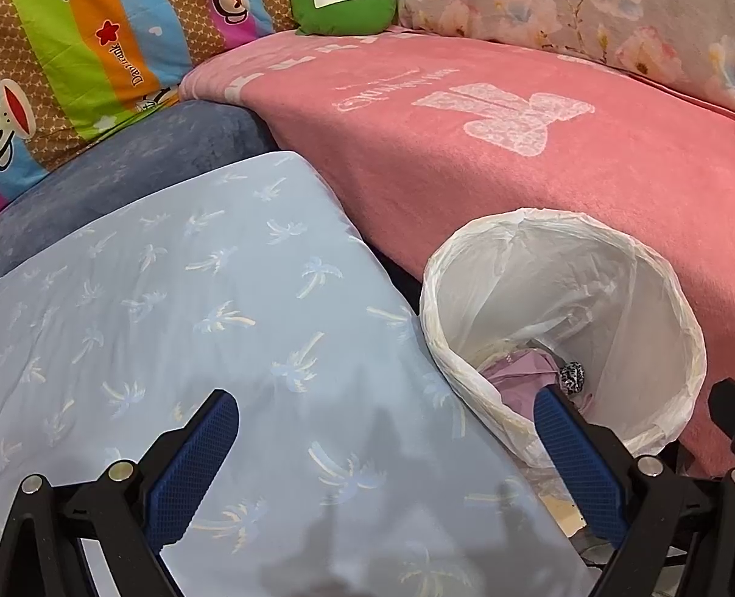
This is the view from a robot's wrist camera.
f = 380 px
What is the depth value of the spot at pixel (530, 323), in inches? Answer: Roughly 17.3in.
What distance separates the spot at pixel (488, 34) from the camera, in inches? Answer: Around 33.4in.
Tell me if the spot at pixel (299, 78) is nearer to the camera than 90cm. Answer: Yes
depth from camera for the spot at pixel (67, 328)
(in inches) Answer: Estimated at 12.6in.
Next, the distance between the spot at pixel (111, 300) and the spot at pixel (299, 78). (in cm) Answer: My estimate is 56.3cm.
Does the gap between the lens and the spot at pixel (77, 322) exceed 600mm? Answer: No
